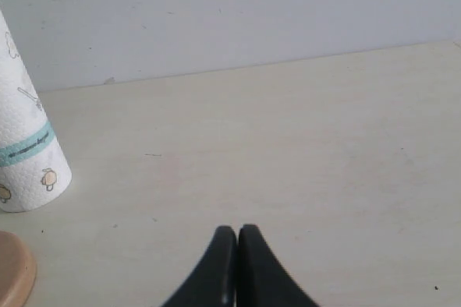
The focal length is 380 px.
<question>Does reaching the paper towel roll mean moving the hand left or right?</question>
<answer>Left.</answer>
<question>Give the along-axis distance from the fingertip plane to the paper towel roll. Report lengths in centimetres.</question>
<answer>The paper towel roll: 26.9 cm.</answer>
